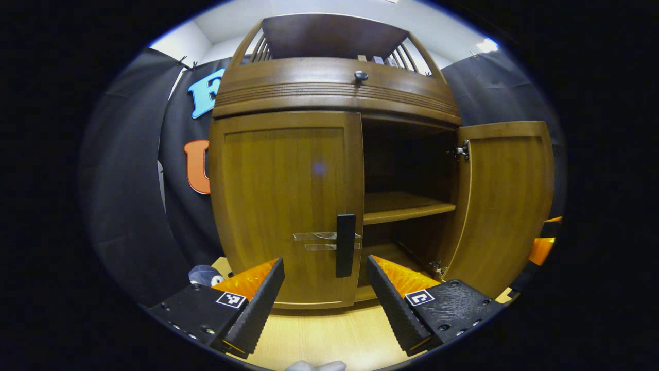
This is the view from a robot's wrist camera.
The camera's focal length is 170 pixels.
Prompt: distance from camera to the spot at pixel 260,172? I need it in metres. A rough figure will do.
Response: 0.25

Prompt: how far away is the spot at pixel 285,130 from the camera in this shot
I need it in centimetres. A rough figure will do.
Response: 24

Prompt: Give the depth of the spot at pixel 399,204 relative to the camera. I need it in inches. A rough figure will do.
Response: 15

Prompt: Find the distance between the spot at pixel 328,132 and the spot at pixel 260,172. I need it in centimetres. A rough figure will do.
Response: 13

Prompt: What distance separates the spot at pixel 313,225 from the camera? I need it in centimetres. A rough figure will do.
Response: 27

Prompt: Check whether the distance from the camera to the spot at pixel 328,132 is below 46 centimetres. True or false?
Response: True

